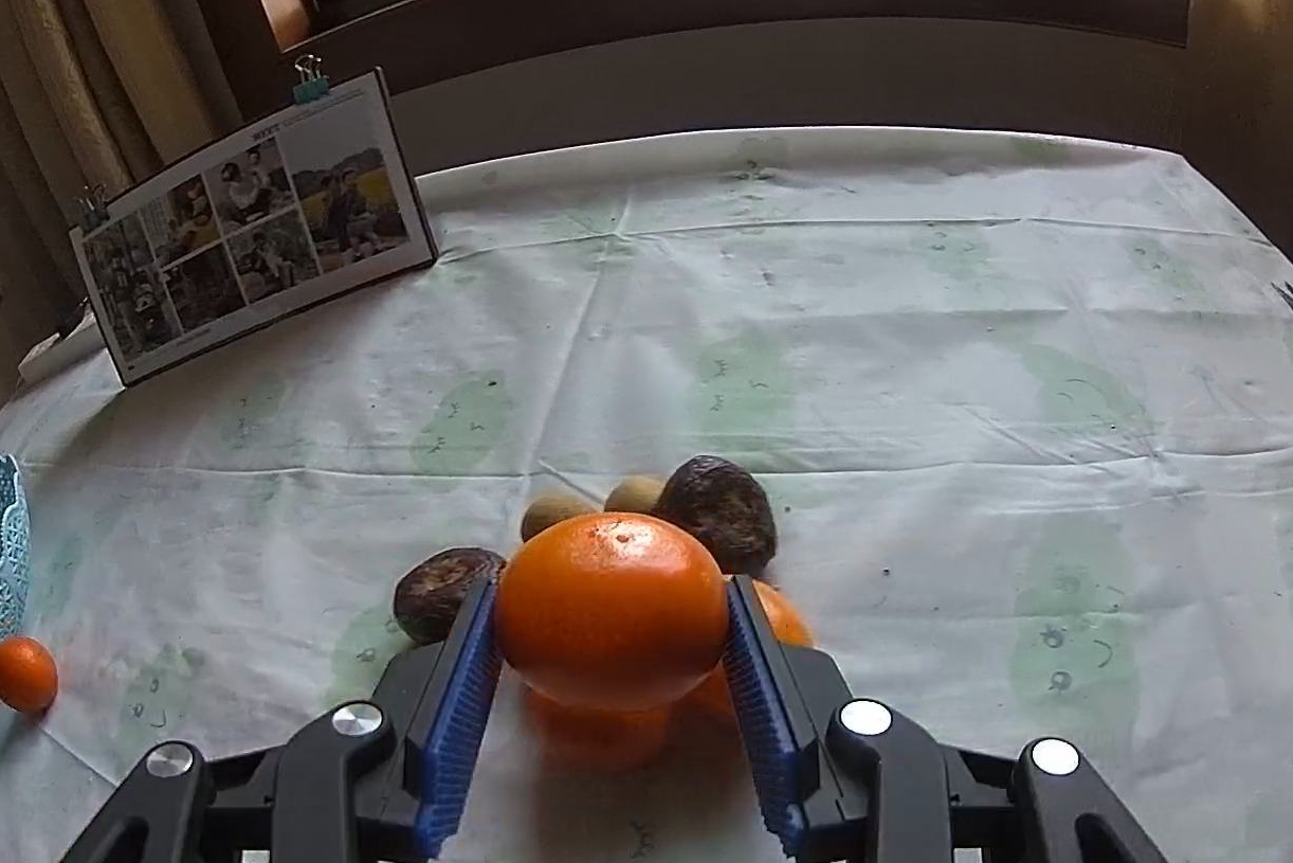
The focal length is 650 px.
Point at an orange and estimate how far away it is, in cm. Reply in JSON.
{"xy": [607, 607], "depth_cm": 10.2}
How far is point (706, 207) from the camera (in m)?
0.392
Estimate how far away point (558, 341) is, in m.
0.320
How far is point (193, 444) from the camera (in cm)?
33.8
